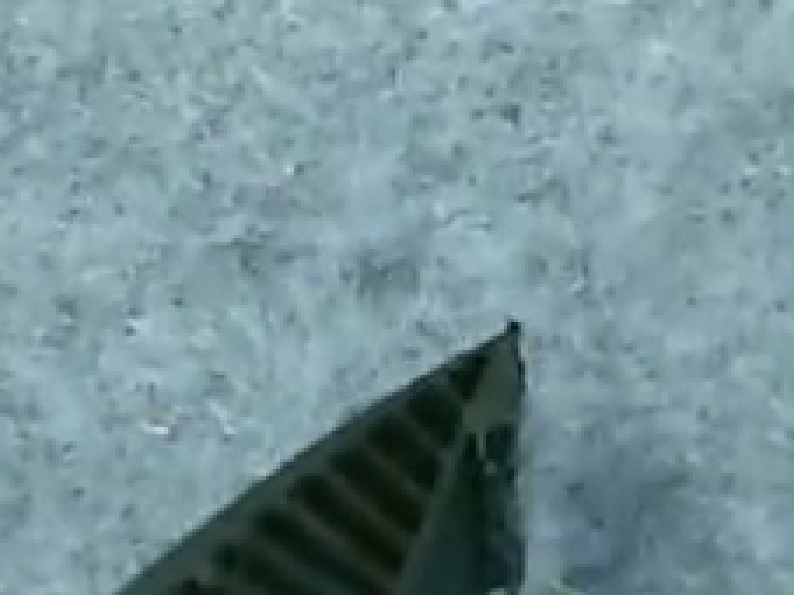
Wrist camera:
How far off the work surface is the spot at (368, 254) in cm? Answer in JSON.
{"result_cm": 0}
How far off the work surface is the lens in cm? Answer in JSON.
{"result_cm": 12}
